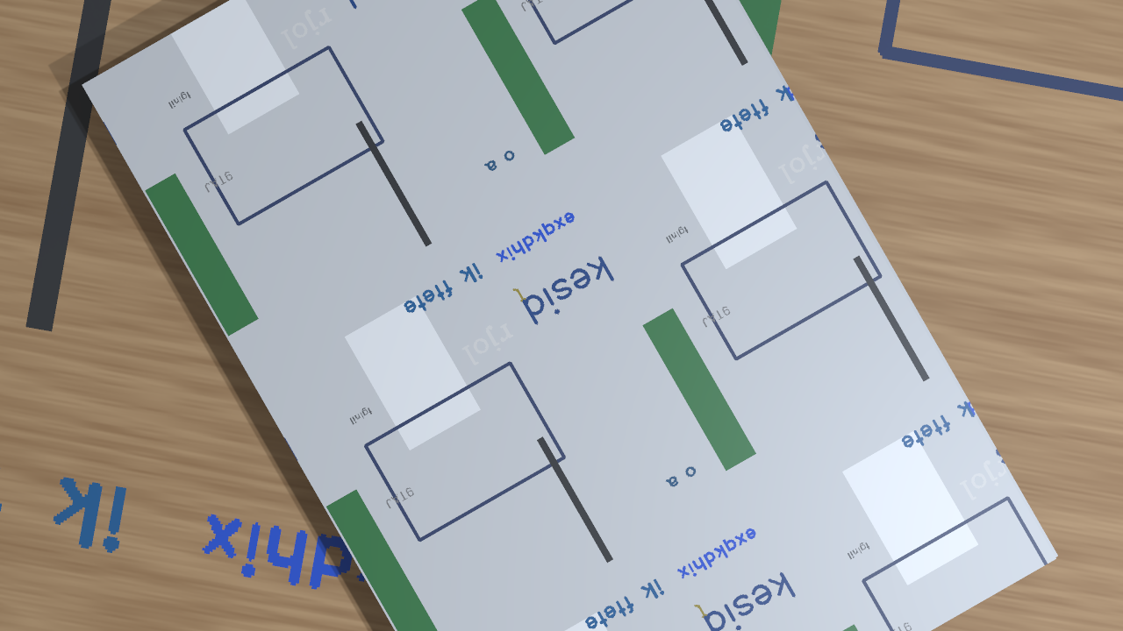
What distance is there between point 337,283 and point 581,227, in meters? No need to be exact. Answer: 0.06 m
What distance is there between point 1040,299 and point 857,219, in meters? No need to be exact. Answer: 0.06 m
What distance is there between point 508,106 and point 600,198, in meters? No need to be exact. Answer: 0.03 m
